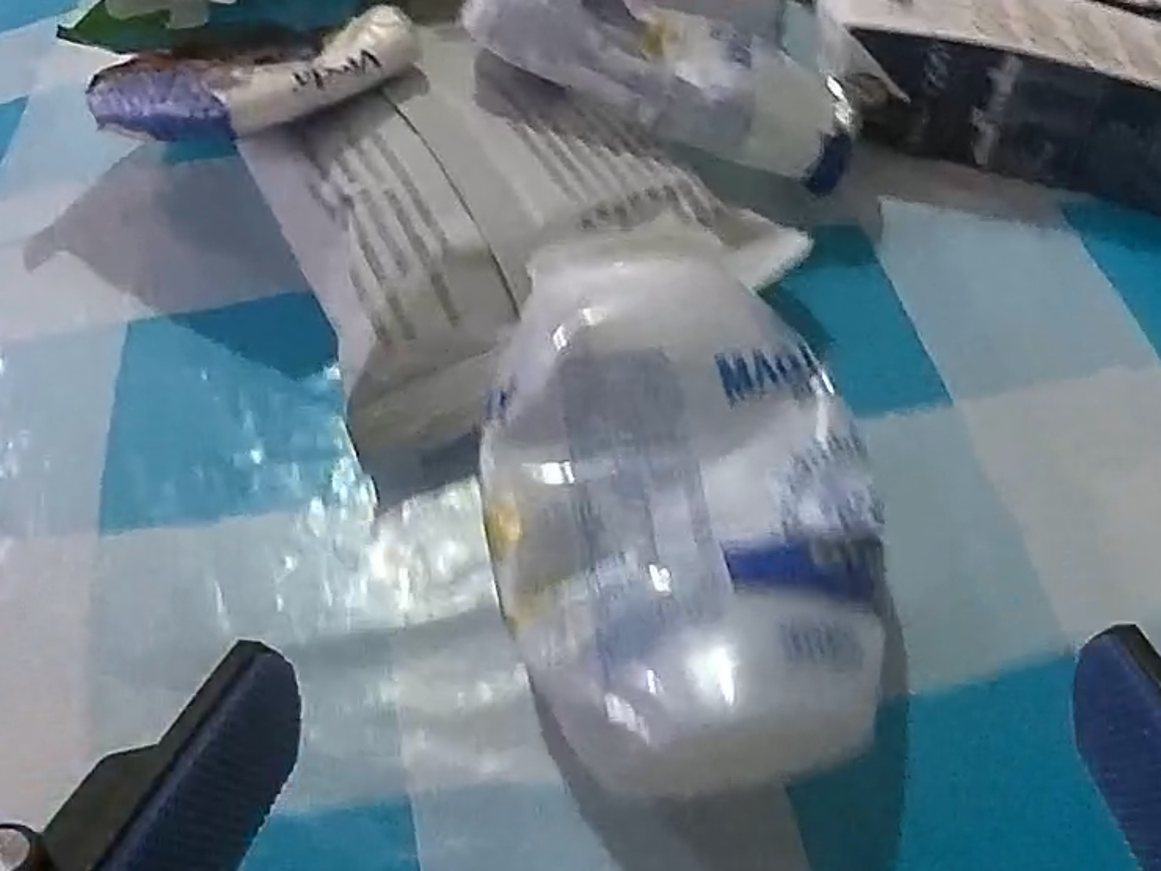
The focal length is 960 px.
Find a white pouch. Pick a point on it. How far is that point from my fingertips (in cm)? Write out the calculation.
Where the fingertips would meet: pixel (681, 625), depth ≈ 13.1 cm
White pouch: pixel (675, 473), depth ≈ 14.5 cm
Ahead = object depth - fingertip depth = 14.5 - 13.1 = 1.4 cm
Right of the fingertips ≈ -0.1 cm
Down from the fingertips ≈ -2.0 cm
Distance = √(ahead² + right² + down²) = √(1.4² + (-0.1)² + (-2.0)²) = 2.4 cm
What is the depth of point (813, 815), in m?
0.135
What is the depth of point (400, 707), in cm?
14.0
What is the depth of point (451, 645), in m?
0.148
